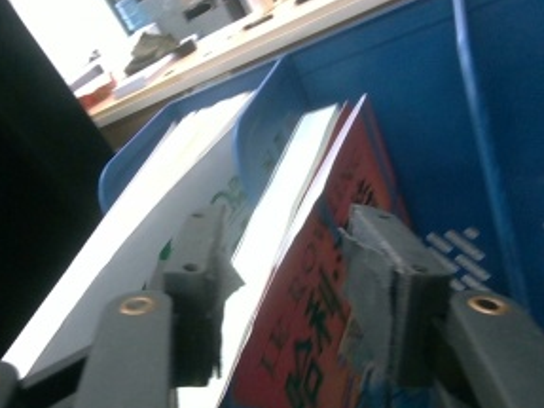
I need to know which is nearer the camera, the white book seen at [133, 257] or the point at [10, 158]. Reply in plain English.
The white book seen at [133, 257] is the nearer one.
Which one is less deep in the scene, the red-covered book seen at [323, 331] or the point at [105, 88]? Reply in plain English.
The red-covered book seen at [323, 331] is closer.
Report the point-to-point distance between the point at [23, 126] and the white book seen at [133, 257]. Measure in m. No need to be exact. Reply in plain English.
Roughly 1.4 m.
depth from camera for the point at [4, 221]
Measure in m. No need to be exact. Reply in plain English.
Depth: 1.3 m.
